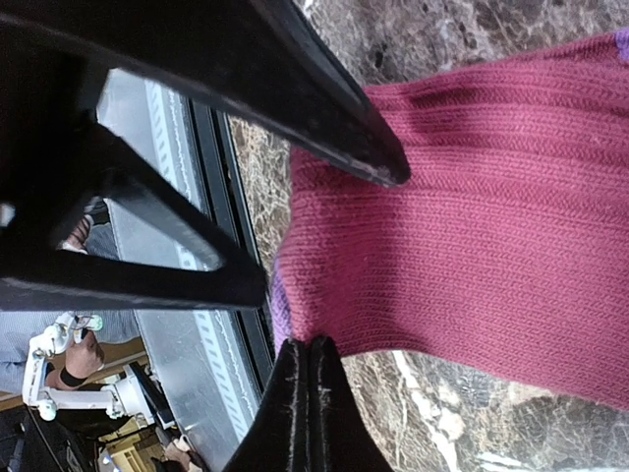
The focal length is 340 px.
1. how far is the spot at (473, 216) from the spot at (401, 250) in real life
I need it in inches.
It's about 0.8in.
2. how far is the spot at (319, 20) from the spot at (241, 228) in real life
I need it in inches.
It's about 4.6in.
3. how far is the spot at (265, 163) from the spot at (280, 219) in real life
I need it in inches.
It's about 1.0in.
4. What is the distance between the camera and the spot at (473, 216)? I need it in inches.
Looks like 2.9in.
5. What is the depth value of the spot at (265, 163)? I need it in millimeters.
That's 151mm.
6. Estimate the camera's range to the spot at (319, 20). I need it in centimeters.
It's about 10.6cm away.
